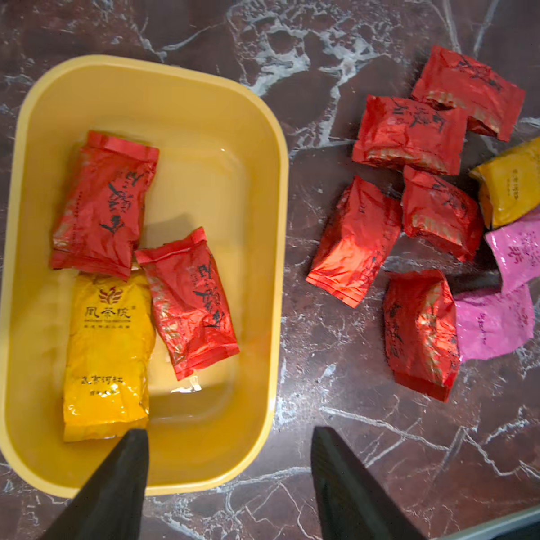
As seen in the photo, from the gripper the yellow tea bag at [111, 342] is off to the left.
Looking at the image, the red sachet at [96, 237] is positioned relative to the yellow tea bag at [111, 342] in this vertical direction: up.
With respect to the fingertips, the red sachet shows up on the left side of the frame.
